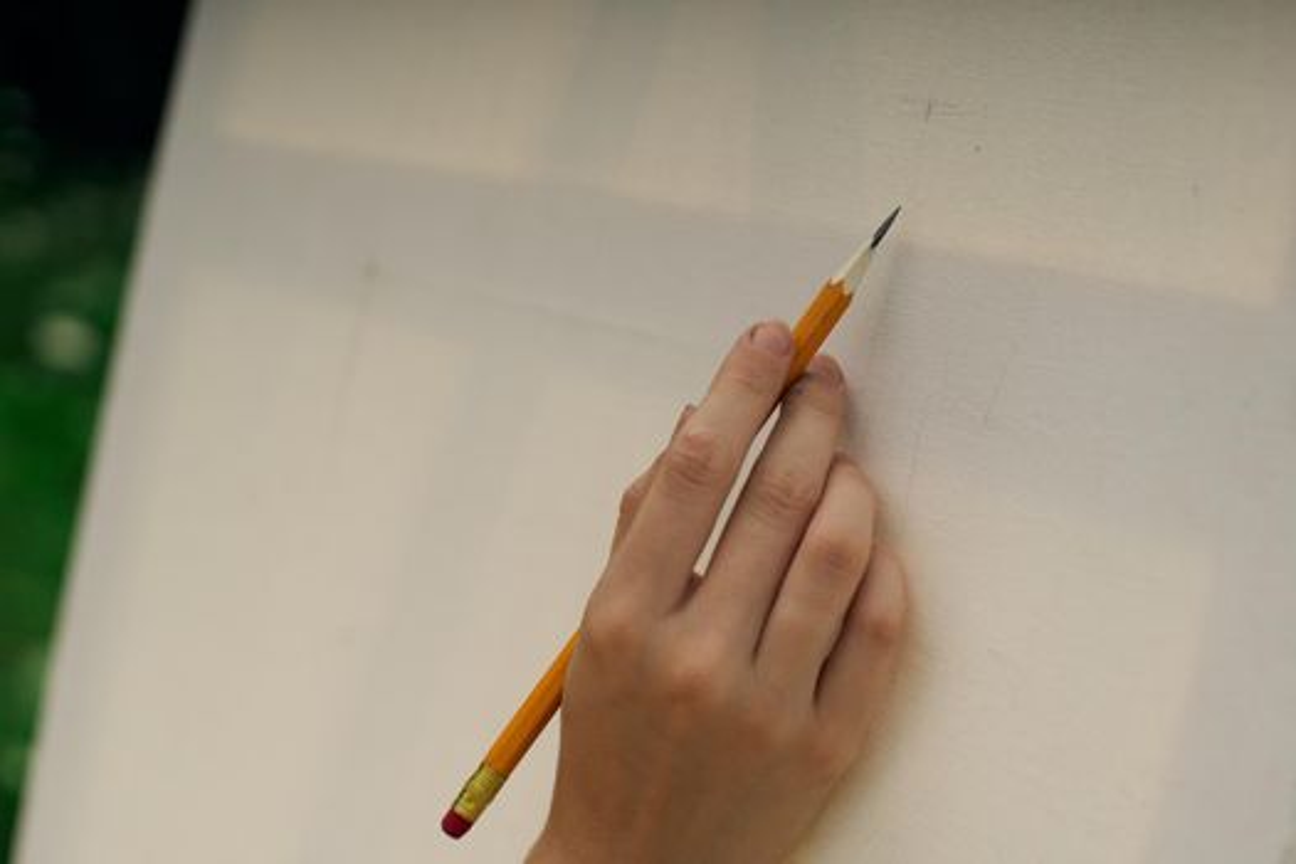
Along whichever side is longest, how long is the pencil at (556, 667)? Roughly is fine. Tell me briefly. It's 18 cm long.
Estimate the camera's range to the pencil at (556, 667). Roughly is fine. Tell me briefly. The camera is 48 cm from the pencil at (556, 667).
